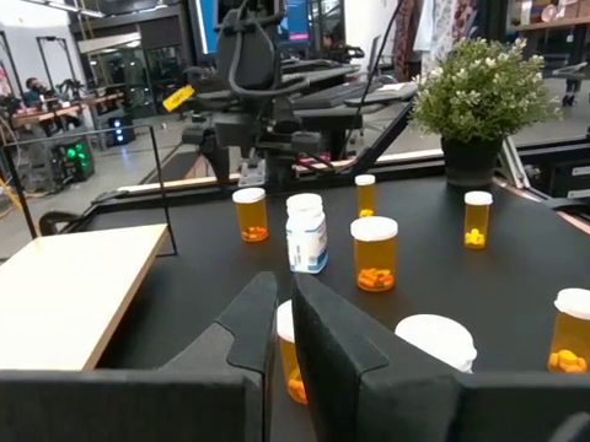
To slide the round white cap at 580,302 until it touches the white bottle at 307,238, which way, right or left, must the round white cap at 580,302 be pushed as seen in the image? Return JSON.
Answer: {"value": "left"}
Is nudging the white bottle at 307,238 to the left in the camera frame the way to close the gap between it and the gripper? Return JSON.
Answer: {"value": "yes"}
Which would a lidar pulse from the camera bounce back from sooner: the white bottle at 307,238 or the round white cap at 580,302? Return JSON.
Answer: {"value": "the round white cap"}
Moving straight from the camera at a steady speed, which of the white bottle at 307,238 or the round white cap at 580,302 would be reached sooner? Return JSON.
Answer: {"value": "the round white cap"}
